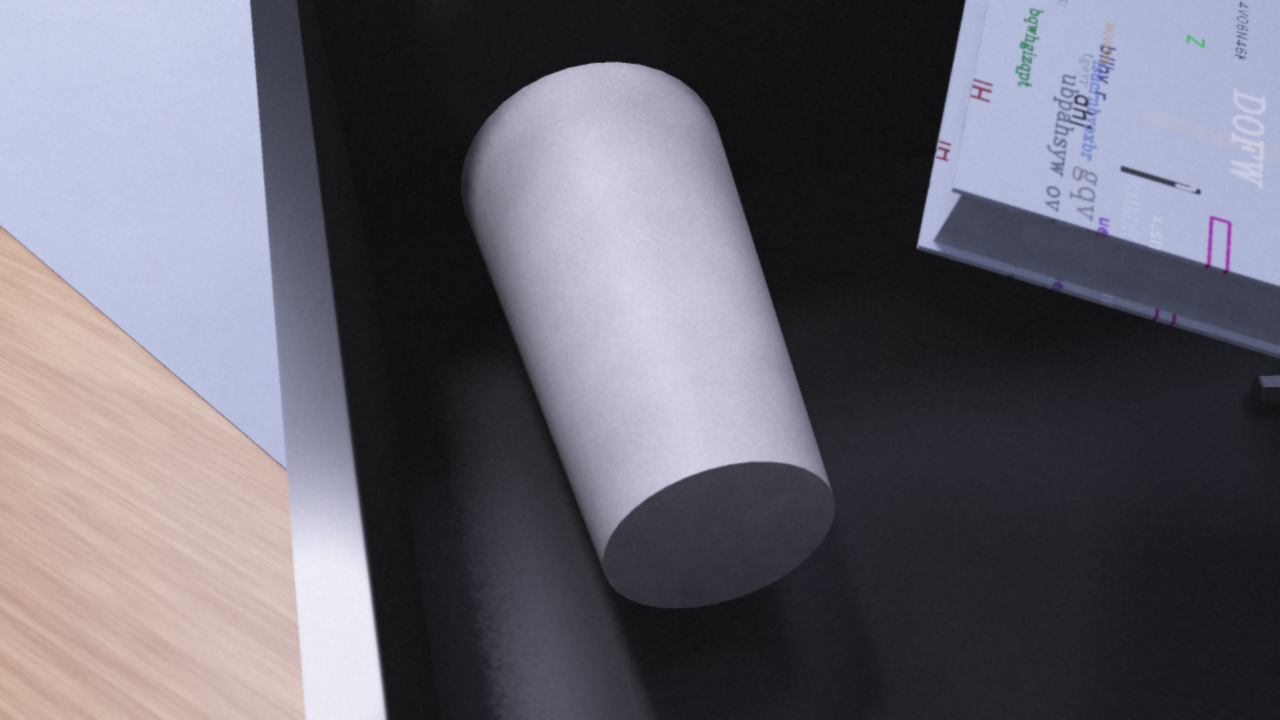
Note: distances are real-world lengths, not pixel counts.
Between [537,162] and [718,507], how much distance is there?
0.091 metres

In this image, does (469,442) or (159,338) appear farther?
(159,338)

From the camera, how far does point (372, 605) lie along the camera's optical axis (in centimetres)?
13.9

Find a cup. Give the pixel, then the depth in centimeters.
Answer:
[648, 333], 24.6 centimeters

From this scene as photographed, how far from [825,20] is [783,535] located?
14.8 centimetres

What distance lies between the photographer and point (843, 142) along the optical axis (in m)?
0.363

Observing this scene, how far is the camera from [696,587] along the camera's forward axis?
25.5cm

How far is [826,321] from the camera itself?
1.079 ft

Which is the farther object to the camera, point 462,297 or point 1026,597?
point 462,297

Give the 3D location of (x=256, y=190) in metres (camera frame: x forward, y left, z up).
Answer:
(0.370, 0.111, 0.049)

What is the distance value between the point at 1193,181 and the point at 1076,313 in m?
0.143

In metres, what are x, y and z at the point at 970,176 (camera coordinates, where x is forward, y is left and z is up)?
(0.186, -0.048, 0.027)

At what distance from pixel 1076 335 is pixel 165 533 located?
0.740 ft

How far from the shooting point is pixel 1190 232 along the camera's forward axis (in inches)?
7.34

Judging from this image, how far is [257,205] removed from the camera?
14.39 inches

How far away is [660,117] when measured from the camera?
28.6 cm

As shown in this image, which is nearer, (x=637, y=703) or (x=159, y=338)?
(x=637, y=703)

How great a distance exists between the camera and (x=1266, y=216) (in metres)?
0.190
